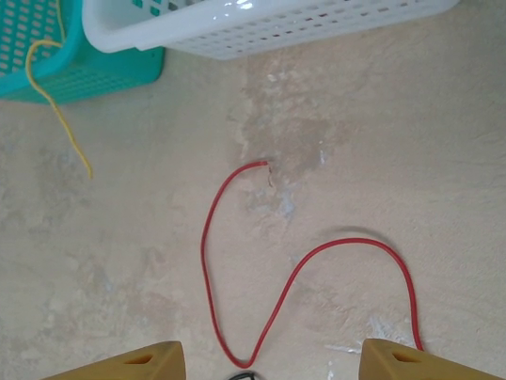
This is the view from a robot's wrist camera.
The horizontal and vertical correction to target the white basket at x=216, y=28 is 3.0 cm to the left and 7.7 cm up.
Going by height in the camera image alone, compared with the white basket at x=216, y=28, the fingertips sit lower.
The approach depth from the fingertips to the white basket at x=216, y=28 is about 14.9 cm.
